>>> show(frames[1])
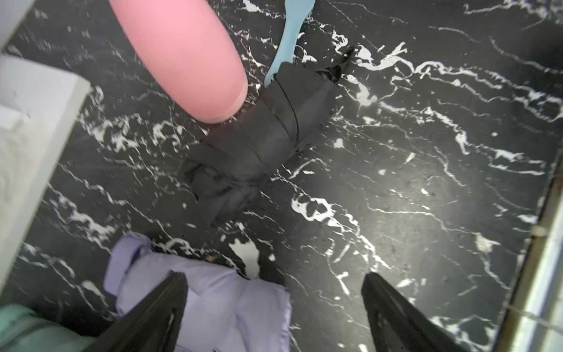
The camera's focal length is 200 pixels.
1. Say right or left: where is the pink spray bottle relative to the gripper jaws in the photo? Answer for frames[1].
Left.
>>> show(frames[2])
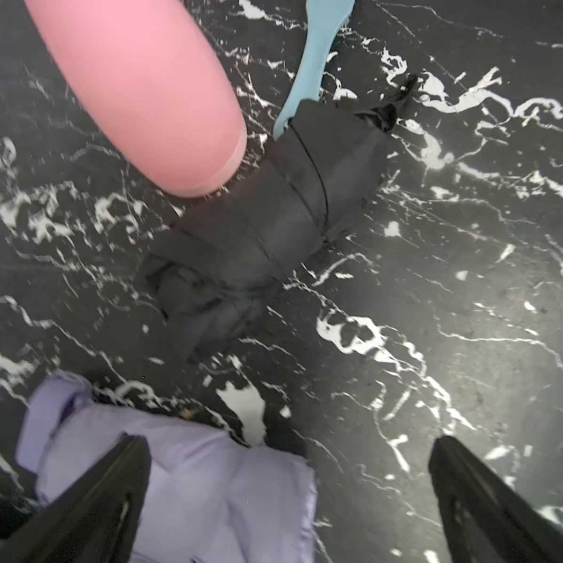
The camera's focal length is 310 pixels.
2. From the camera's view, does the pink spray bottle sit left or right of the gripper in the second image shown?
Left.
